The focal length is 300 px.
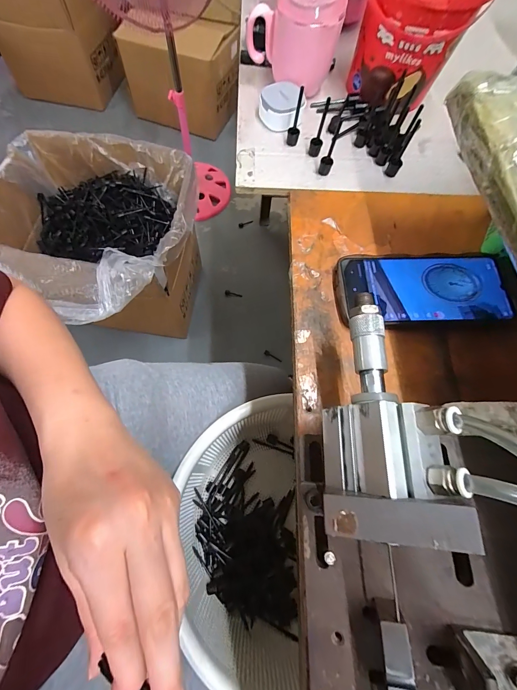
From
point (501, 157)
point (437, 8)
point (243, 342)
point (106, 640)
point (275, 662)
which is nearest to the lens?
point (106, 640)

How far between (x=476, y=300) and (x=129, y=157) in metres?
0.820

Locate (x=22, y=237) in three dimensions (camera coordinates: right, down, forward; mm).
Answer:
(-629, -285, 748)

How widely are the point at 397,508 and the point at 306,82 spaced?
48.7 centimetres

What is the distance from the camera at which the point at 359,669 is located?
198 millimetres

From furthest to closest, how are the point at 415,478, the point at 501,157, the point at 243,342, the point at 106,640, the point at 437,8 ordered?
the point at 243,342 → the point at 437,8 → the point at 501,157 → the point at 415,478 → the point at 106,640

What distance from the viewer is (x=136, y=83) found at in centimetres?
102.4

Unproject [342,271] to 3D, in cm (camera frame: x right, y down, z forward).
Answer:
(8.3, -7.5, 31.3)

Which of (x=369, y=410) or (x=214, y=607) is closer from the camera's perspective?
(x=369, y=410)

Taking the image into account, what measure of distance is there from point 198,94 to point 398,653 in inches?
63.15

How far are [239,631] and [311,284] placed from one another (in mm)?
472

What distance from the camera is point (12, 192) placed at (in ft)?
2.239

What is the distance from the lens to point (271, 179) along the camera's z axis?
1.172ft

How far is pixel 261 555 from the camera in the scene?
18.59 inches

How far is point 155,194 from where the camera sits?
77.3 centimetres

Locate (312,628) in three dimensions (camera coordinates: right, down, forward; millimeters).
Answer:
(34, 187, 209)

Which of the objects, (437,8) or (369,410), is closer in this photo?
(369,410)

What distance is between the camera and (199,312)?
1092mm

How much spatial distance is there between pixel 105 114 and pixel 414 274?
1689 millimetres

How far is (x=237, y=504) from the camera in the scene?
1.636ft

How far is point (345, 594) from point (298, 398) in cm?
13.7

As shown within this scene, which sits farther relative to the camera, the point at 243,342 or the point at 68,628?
the point at 243,342

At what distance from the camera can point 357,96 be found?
0.401 metres
